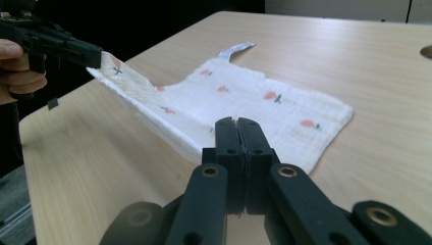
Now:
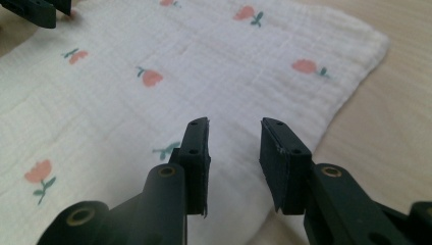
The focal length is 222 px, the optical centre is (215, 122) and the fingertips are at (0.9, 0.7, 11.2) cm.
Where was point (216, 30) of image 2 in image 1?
[254, 105]
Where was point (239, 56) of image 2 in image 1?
[270, 119]
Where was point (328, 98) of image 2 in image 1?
[321, 139]
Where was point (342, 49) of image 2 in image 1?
[328, 114]
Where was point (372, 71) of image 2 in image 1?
[345, 125]
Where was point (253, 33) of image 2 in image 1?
[276, 106]
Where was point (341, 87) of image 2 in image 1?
[328, 134]
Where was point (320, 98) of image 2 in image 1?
[316, 139]
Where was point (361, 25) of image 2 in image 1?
[337, 101]
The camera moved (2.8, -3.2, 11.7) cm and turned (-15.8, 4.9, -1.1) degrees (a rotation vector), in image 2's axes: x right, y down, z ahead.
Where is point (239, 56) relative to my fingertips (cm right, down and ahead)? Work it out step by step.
Match in image 1: (270, 119)
Lens distortion: small, but the point shifts too little to triangulate reliably
Depth by eye ~ 16.4 cm
Right of the camera = (x - centre x) * depth / focal length = (239 - 215) * 16.4 / 222 = 1.8 cm
Down from the camera = (y - centre y) * depth / focal length = (56 - 122) * 16.4 / 222 = -4.9 cm
From the fingertips = (right, down, depth) - fingertips = (1.8, -4.9, 16.4) - (0.9, 0.7, 11.2) = (0.9, -5.6, 5.2) cm
Between the fingers? no
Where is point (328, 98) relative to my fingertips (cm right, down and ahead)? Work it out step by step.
Match in image 1: (321, 139)
Lens distortion: small
With the camera's turn undone = (321, 139) rotated by (15.8, -4.9, 1.1) degrees = (300, 79)
Disparity in x = 300 - 328 = -28 px
Pixels from centre = 300 - 215 = 85 px
Depth = (focal length * move right - pixels from centre * move ahead) / disparity = (222 * 2.8 - 85 * 11.7) / (-28) = (621.6 - 994.5) / (-28) = -372.9 / (-28) = 13.3 cm
Right of the camera = (x - centre x) * depth / focal length = (328 - 215) * 13.3 / 222 = 6.8 cm
Down from the camera = (y - centre y) * depth / focal length = (98 - 122) * 13.3 / 222 = -1.4 cm
From the fingertips = (right, down, depth) - fingertips = (6.8, -1.4, 13.3) - (0.9, 0.7, 11.2) = (5.9, -2.1, 2.1) cm
Between the fingers? no
